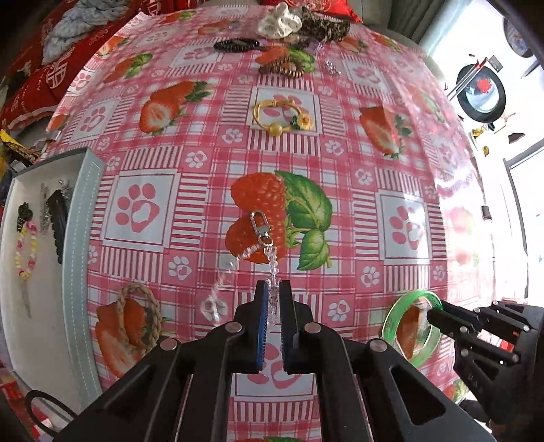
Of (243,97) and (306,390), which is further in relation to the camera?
(243,97)

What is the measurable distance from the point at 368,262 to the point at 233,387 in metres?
0.155

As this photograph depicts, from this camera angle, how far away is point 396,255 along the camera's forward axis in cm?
17.2

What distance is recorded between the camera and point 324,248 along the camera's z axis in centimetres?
16.5

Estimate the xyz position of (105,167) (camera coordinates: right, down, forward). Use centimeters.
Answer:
(-17.5, -6.7, 15.8)

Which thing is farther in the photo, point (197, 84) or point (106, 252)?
point (197, 84)

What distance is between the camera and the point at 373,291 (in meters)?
0.162

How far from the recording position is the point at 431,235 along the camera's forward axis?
182 millimetres

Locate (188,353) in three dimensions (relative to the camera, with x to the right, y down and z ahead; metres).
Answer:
(-0.032, 0.045, 0.064)

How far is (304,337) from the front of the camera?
0.072 m

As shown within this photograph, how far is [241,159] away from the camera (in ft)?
0.571

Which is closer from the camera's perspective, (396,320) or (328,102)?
(396,320)

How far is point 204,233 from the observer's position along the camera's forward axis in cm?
15.7

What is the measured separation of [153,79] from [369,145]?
286mm

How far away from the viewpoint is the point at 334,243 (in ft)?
0.548

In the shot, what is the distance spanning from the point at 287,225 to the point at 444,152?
275 millimetres

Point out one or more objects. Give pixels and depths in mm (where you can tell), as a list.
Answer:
- pastel bead bracelet [26, 248]
- clear crystal bead chain [272, 262]
- woven ring [142, 316]
- gold bangle [282, 117]
- silver clasp [261, 226]: 163 mm
- white tray [81, 244]

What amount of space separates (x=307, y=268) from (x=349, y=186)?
8.5 centimetres
